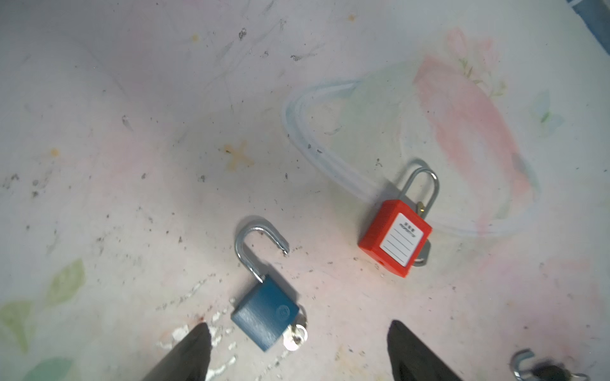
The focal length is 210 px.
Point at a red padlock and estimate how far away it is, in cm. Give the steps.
Pixel: (392, 241)
Opposite edges: (382, 203), (430, 232)
Apparent size = √((430 − 382)² + (232 − 203)²) = 56 px
Real size ≈ 4.3 cm
Depth = focal length × real size ÷ apparent size = 210 × 4.3 ÷ 56 = 16.1 cm
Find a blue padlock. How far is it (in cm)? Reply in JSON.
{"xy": [265, 311], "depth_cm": 15.2}
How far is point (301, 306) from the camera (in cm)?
17.1
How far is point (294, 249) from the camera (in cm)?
17.0
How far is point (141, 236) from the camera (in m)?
0.147
